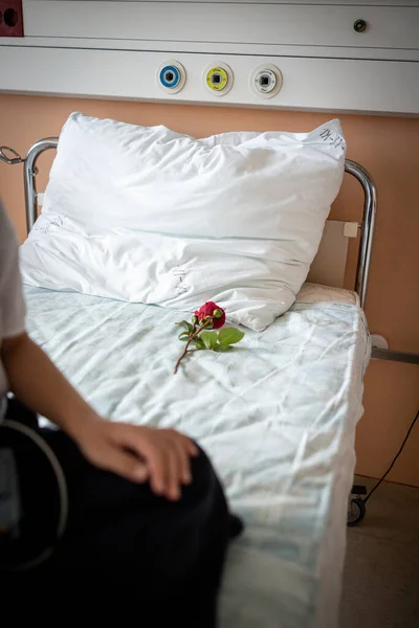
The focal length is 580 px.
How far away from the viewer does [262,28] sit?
1.58 m

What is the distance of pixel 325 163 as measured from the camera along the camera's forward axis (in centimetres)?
143

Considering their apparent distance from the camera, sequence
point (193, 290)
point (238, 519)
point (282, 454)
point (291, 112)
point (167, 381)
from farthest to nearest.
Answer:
1. point (291, 112)
2. point (193, 290)
3. point (167, 381)
4. point (282, 454)
5. point (238, 519)

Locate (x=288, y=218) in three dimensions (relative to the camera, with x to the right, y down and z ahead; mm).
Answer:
(195, -236, 1420)

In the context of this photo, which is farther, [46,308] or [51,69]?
[51,69]

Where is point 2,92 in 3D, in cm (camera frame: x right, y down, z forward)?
(-68, -73, 190)

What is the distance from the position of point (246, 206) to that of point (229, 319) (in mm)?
285

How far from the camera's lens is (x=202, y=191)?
1.42m

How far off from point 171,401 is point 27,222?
43.7 inches

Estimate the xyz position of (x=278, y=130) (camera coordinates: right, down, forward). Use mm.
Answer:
(202, -542, 1702)

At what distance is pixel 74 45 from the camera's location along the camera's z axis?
174 centimetres

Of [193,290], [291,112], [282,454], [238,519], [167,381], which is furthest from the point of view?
[291,112]

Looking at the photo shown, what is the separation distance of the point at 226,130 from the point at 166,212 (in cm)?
44

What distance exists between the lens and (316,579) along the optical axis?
624 millimetres

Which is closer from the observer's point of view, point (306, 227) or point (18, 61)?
point (306, 227)

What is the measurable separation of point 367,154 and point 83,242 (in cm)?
83

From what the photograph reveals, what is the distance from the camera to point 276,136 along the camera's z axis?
156 cm

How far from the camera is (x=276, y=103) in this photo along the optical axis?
1.62 metres

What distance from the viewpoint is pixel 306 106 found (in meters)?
1.61

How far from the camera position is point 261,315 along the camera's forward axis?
4.34 feet

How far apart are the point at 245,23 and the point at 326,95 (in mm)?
298

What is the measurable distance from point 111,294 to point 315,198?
0.57 metres

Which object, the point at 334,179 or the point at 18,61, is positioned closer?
the point at 334,179
